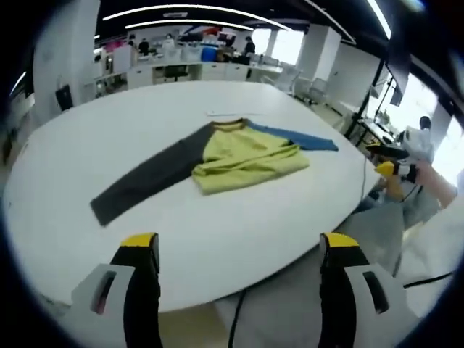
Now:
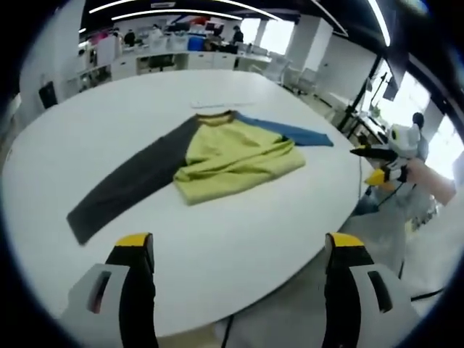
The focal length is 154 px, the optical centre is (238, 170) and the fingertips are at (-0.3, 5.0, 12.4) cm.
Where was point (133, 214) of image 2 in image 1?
[154, 201]
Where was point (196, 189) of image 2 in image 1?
[211, 182]
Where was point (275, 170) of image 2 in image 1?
[281, 169]
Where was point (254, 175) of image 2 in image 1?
[263, 172]
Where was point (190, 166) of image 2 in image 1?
[206, 163]
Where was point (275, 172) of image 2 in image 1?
[281, 170]
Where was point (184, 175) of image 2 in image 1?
[201, 171]
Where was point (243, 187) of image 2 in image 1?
[252, 182]
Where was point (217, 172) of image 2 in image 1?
[230, 169]
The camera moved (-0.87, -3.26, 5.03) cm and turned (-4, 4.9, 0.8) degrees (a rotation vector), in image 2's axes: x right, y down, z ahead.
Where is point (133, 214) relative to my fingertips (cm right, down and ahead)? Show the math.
Same point in image 1: (154, 201)
Lens distortion: too large to triangulate
Estimated depth ≈ 23.0 cm
Right of the camera ≈ -19.5 cm
Down from the camera ≈ 8.2 cm
From the fingertips = (right, down, depth) - fingertips = (-19.5, 8.2, 23.0) - (-0.3, 5.0, 12.4) = (-19.2, 3.2, 10.6) cm
Would the fingertips close on that exact spot? no
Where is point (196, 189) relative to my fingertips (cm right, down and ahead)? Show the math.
Same point in image 1: (211, 182)
Lens distortion: small
Without the rotation = (211, 182) rotated by (4, -4.9, -0.8) degrees = (197, 172)
Parallax in y = 172 - 189 = -17 px
Pixels from centre = 172 - 170 = 2 px
Depth = (focal length × move down - pixels from centre × move ahead) / parallax = (154 × (-3.26) - 2 × 5.03) / (-17) = (-502.04 - 10.06) / (-17) = -512.1 / (-17) = 30.1 cm
Right of the camera ≈ -8.3 cm
Down from the camera ≈ 3.9 cm
From the fingertips = (right, down, depth) - fingertips = (-8.3, 3.9, 30.1) - (-0.3, 5.0, 12.4) = (-8.0, -1.1, 17.7) cm
Would the fingertips close on that exact spot? no
